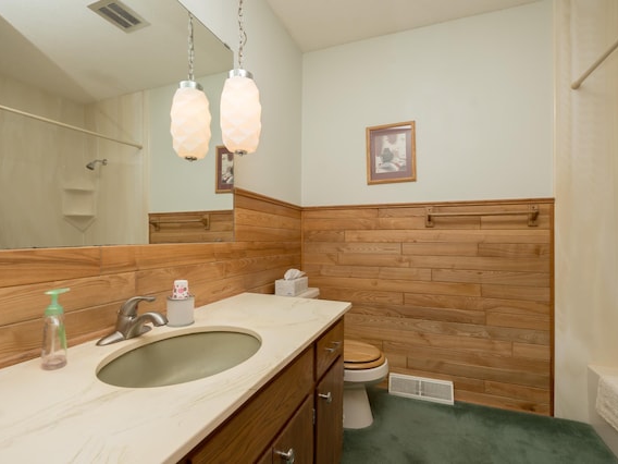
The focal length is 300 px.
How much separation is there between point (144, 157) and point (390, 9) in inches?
73.7

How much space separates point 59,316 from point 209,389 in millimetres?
427

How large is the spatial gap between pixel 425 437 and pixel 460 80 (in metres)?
2.23

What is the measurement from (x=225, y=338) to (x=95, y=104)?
877mm

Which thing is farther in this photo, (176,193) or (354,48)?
(354,48)

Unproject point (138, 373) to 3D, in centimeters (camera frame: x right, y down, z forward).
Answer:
(-49, 41, 87)

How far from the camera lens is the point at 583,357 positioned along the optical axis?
1.72m

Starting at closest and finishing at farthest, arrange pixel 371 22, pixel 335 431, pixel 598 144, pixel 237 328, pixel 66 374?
1. pixel 66 374
2. pixel 237 328
3. pixel 335 431
4. pixel 598 144
5. pixel 371 22

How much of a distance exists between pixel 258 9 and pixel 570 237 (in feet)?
7.62

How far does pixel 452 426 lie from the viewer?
1.71 metres

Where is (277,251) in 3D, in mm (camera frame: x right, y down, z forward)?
(-213, 131, 2049)

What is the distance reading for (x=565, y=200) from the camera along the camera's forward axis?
179cm

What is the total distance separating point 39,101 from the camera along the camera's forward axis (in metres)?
0.81

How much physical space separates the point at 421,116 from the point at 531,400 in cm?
197

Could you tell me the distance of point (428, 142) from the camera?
82.9 inches

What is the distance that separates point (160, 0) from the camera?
3.86 feet

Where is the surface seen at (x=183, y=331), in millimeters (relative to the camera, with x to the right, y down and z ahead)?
(-418, 331, 991)

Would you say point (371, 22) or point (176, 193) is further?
point (371, 22)

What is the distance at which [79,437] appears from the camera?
0.45m

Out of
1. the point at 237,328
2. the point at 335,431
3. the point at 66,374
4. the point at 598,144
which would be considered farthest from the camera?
the point at 598,144

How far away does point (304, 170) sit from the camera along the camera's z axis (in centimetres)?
245

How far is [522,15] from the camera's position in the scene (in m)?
1.91

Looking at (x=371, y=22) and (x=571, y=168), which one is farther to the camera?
(x=371, y=22)
